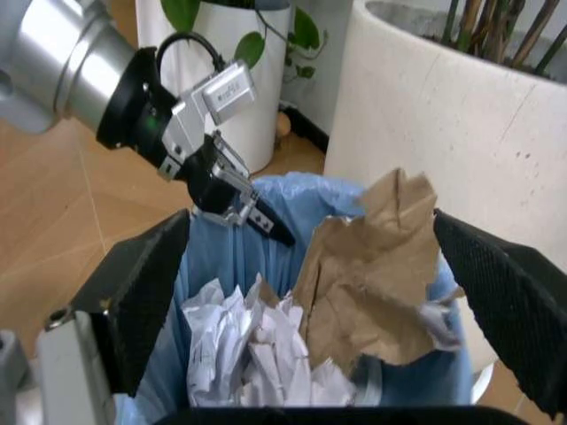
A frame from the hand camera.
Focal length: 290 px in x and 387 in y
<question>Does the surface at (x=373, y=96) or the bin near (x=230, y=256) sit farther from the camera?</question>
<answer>the surface at (x=373, y=96)</answer>
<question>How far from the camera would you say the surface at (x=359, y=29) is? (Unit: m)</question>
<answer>about 0.392 m</answer>
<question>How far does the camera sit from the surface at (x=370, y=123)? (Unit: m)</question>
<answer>about 0.382 m</answer>
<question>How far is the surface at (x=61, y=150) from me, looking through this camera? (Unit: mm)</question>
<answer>about 1017 mm</answer>
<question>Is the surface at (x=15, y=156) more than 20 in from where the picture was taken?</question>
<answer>yes</answer>
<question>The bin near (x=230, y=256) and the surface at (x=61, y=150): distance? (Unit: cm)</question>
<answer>about 106.0 cm</answer>
